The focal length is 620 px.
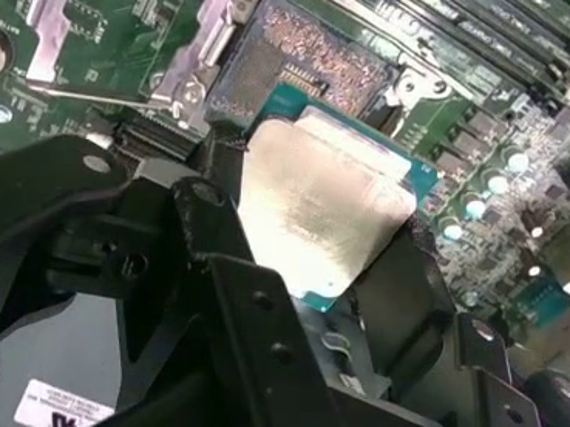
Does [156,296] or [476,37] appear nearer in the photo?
[156,296]

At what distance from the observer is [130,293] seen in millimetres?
106

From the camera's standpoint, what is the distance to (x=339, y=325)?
0.301 metres

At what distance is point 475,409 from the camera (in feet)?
0.300

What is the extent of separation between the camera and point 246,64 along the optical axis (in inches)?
9.17

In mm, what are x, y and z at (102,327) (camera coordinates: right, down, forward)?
(-67, 42, 223)

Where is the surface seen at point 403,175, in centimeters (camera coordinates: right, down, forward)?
(2.7, -0.9, 14.2)

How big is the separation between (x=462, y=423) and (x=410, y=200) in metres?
0.062

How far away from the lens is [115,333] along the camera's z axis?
22.4cm

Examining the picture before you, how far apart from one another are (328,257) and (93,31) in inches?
5.53

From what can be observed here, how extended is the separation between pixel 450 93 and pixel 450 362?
15.7cm

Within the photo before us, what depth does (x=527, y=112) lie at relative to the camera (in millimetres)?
248

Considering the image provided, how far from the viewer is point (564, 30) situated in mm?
228

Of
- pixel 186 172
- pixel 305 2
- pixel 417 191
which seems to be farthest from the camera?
pixel 305 2

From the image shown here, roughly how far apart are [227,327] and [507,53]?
0.642 feet

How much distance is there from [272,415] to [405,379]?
6.1 centimetres

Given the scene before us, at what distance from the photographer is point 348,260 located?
0.155m

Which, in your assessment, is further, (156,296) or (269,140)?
(269,140)

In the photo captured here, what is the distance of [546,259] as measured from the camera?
10.96 inches

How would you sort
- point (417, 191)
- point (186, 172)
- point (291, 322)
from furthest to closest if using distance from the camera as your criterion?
point (417, 191)
point (186, 172)
point (291, 322)

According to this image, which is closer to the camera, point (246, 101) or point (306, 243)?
point (306, 243)

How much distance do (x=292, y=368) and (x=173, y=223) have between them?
1.52 inches

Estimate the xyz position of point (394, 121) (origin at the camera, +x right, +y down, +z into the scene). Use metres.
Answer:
(0.043, -0.036, 0.245)
